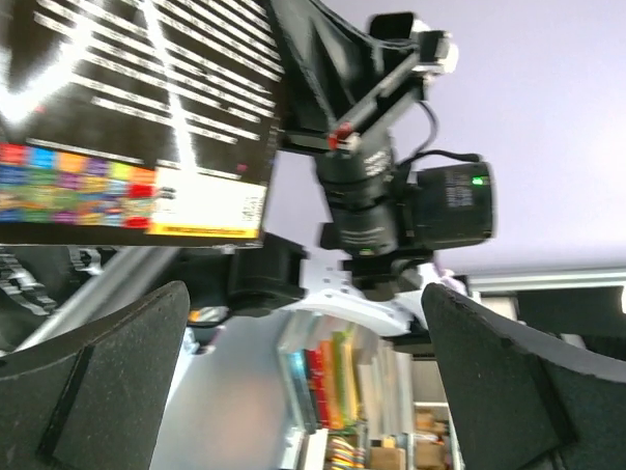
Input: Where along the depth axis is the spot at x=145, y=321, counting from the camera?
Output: 4.3 in
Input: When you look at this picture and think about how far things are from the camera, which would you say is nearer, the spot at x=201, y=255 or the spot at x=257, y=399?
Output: the spot at x=201, y=255
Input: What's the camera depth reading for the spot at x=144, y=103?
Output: 5.8 in
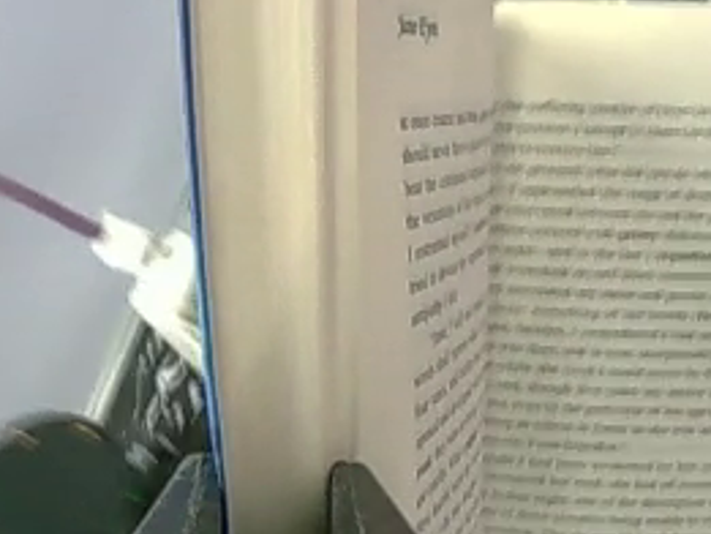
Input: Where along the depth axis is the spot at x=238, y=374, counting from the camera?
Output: 5.6 in
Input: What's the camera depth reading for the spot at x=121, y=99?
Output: 36.7 in
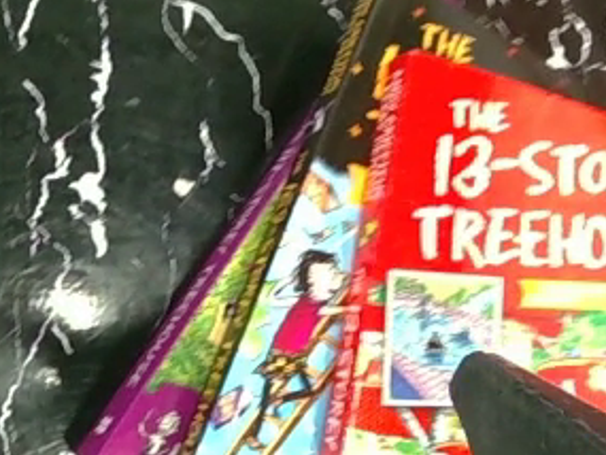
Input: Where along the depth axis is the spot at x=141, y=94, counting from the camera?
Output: 10.6 in
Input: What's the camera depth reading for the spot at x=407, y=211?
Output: 9.4 in
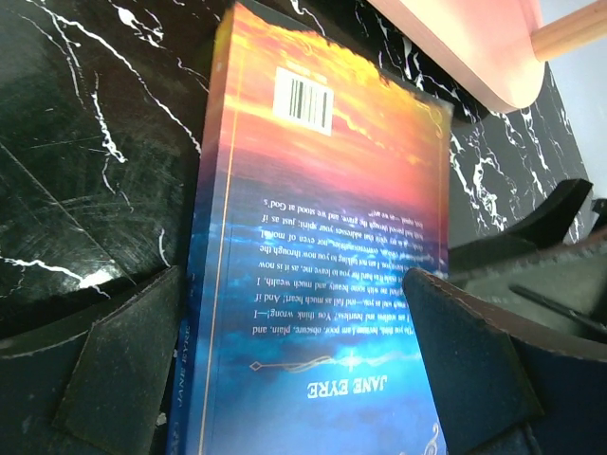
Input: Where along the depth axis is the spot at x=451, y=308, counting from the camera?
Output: 4.3 in
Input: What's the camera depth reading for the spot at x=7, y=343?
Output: 3.0 in
